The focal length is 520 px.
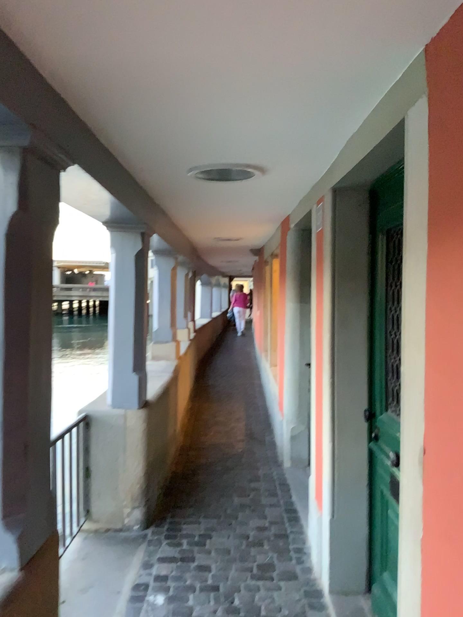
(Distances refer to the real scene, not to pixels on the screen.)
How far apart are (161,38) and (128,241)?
6.86 ft

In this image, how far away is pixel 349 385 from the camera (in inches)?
95.2

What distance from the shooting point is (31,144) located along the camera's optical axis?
4.41 feet

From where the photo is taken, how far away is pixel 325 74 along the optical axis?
1.40 m

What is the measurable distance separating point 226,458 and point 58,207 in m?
2.44

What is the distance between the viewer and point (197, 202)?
3.65 m

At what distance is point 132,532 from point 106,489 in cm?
30

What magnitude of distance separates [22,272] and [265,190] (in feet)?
6.81

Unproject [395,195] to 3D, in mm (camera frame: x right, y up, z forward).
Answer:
(701, 453, 2195)

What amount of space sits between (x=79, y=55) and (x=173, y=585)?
2.38 m

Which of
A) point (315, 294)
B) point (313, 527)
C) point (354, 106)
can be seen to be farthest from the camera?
point (315, 294)

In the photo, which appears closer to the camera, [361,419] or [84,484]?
[361,419]

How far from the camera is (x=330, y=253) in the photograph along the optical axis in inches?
96.0

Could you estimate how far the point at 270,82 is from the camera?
1.44 meters

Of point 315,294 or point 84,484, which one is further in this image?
point 315,294

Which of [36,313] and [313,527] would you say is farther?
[313,527]

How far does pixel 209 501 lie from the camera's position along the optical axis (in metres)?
3.48

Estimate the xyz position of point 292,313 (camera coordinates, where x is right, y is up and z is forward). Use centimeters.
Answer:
(51, -10, 431)

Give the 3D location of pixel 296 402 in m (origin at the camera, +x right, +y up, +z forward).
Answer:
(0.54, -0.82, 4.20)

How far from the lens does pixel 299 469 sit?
404cm

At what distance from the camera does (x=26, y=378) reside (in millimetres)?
1392

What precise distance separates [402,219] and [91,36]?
0.97 m

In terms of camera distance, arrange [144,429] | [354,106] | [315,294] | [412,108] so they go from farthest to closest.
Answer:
[315,294], [144,429], [354,106], [412,108]
